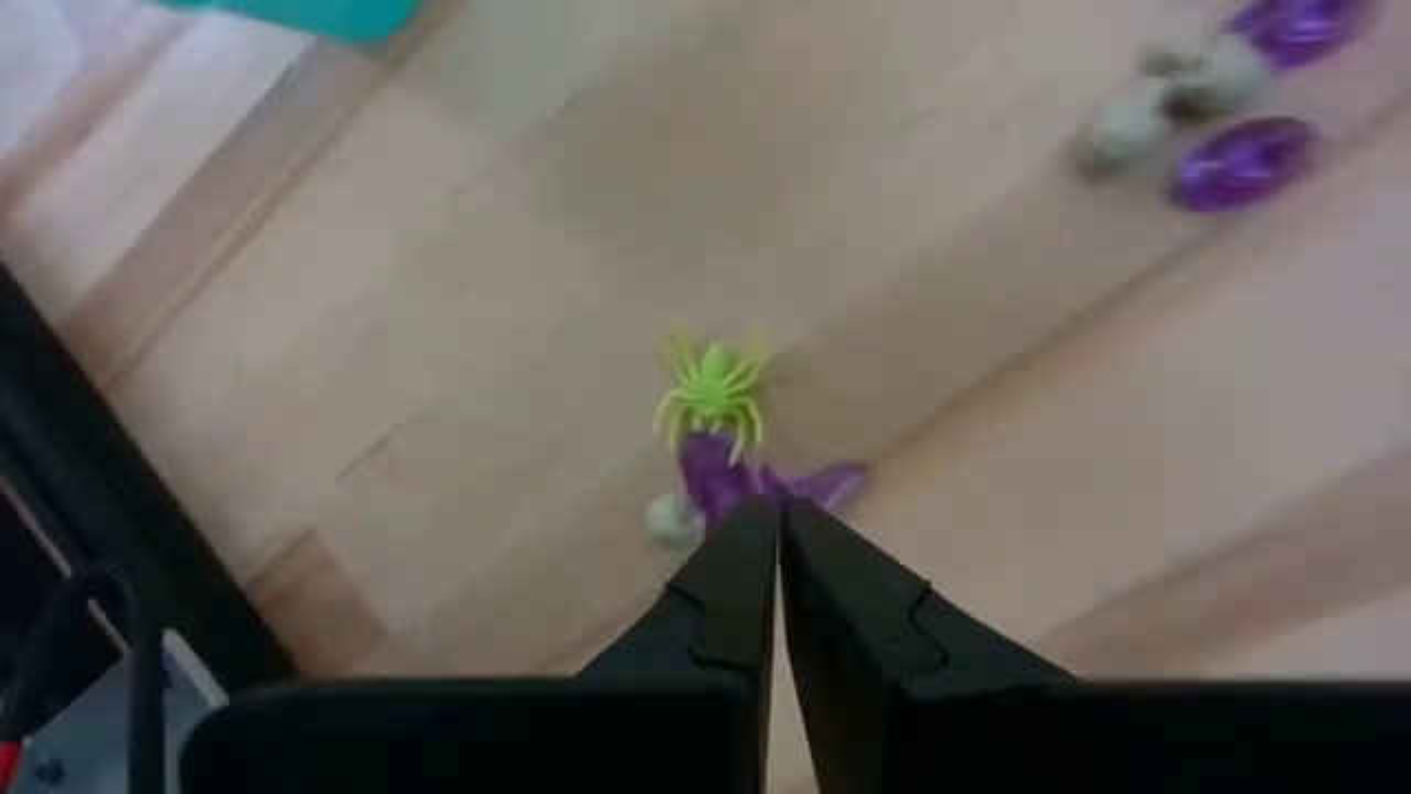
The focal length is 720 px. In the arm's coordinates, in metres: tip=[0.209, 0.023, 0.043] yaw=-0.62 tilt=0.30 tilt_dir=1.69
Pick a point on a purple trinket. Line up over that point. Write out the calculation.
Purple trinket: pixel (1237, 168)
Spot straight below the gripper: (807, 453)
Offset right in the picture ≈ 0.085 m
Offset up in the picture ≈ 0.060 m
Picture right, in the arm's axes = (cos(yaw), sin(yaw)) = (cos(-0.62), sin(-0.62)) = (0.814, -0.581)
Picture up, in the arm's axes = (-sin(yaw), cos(yaw)) = (0.581, 0.814)
Move = offset right · picture right + offset up · picture up = 0.085 · (0.814, -0.581) + 0.060 · (0.581, 0.814) = (0.104, -0.001) m
New position = tip + move = (0.209, 0.023) + (0.104, -0.001) = (0.313, 0.022) m
Distance to move = √(0.104² + (-0.001)²) = 0.104 m
Lined up already (within 0.02 m)? 0.104 ≥ 0.02, so no
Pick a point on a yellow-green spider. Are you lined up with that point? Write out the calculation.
Yellow-green spider: pixel (713, 404)
Spot straight below the gripper: (807, 453)
Offset right in the picture ≈ -0.023 m
Offset up in the picture ≈ 0.011 m
Picture right, in the arm's axes = (cos(yaw), sin(yaw)) = (cos(-0.62), sin(-0.62)) = (0.814, -0.581)
Picture up, in the arm's axes = (-sin(yaw), cos(yaw)) = (0.581, 0.814)
Move = offset right · picture right + offset up · picture up = -0.023 · (0.814, -0.581) + 0.011 · (0.581, 0.814) = (-0.012, 0.022) m
New position = tip + move = (0.209, 0.023) + (-0.012, 0.022) = (0.197, 0.045) m
Distance to move = √((-0.012)² + 0.022²) = 0.025 m
Lined up (within 0.02 m)? 0.025 ≥ 0.02, so no
